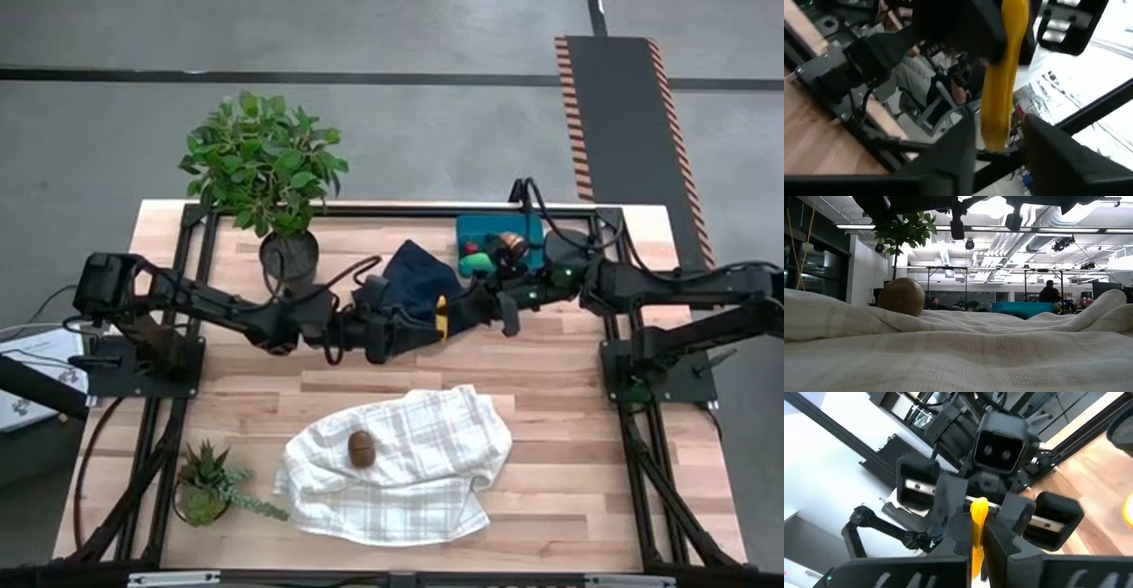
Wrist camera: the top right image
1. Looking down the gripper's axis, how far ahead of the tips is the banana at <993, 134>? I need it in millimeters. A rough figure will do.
8 millimeters
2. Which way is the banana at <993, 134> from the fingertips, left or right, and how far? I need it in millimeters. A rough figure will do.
left 4 millimeters
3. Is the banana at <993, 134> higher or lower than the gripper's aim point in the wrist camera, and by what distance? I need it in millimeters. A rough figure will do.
down 9 millimeters
